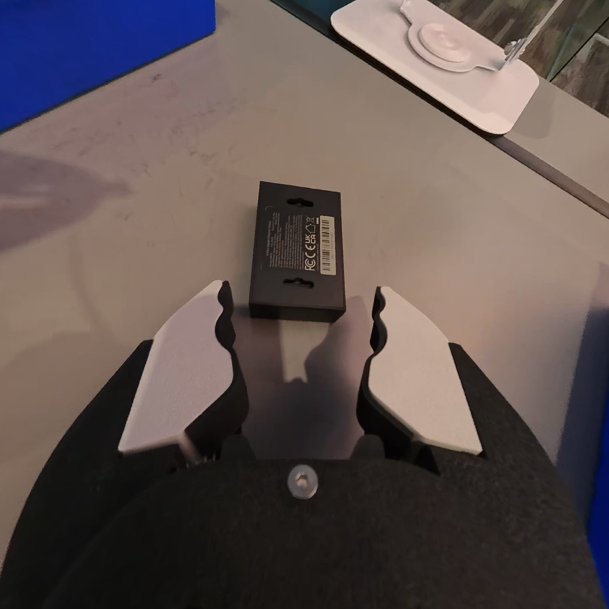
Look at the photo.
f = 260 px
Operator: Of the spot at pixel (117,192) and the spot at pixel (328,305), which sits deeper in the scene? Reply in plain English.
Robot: As for the spot at pixel (117,192) and the spot at pixel (328,305), the farther away is the spot at pixel (117,192).
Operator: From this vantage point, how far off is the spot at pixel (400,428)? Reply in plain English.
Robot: The depth at the spot at pixel (400,428) is 63 mm.
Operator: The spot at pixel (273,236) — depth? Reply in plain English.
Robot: The spot at pixel (273,236) appears at a camera distance of 146 mm.
